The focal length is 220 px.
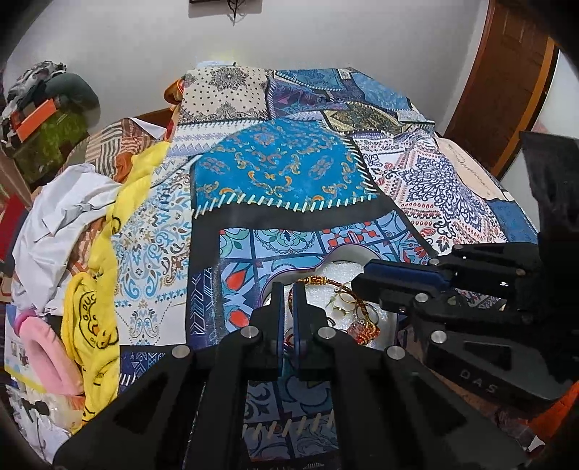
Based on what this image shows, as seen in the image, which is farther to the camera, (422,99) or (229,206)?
(422,99)

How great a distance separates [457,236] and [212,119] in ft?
1.686

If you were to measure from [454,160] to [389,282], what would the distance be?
1.227 feet

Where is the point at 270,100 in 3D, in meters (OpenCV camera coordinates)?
(-0.052, -0.352, 0.514)

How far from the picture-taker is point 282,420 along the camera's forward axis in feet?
0.363

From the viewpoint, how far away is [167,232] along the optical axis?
0.675ft

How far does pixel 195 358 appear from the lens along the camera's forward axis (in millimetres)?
66

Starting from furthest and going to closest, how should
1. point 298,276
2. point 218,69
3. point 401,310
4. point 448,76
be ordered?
point 448,76 → point 218,69 → point 298,276 → point 401,310

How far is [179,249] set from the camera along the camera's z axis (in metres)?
0.201

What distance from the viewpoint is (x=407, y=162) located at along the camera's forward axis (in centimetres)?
27.2

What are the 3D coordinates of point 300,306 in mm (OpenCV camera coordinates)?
(5, 34, 99)

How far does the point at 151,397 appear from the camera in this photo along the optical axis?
0.044m

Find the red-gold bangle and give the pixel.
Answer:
[358,301]

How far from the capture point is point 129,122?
624 millimetres

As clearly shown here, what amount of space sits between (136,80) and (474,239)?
1656 mm

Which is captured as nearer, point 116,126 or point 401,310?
point 401,310

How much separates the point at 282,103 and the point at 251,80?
0.361 ft

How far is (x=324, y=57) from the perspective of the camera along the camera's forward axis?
111.4 centimetres
